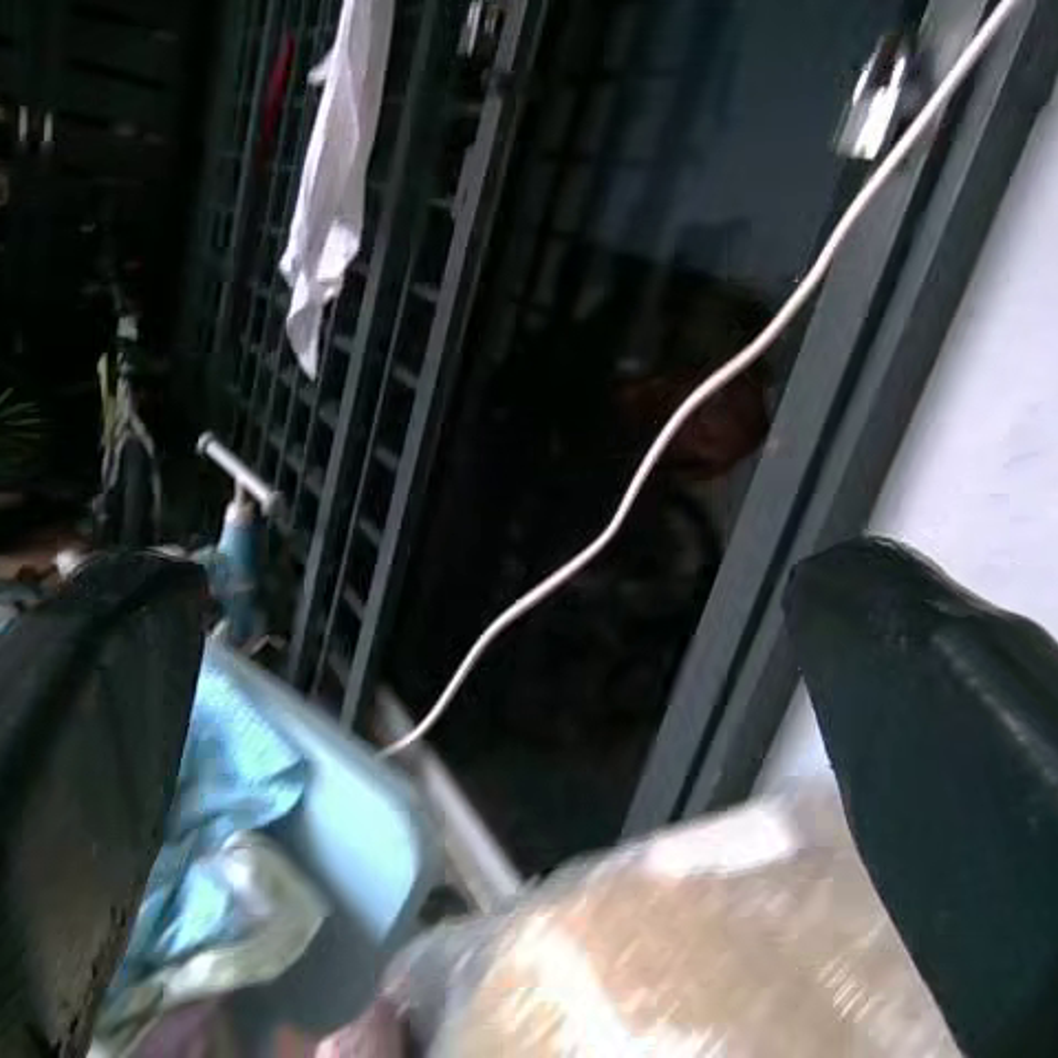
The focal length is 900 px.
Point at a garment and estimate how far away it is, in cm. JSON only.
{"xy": [325, 230], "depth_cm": 129.5}
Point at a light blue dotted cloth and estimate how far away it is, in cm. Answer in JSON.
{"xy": [241, 781], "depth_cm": 54.7}
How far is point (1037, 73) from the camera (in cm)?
58.5
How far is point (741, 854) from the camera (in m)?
0.190
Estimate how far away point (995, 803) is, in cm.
6.7
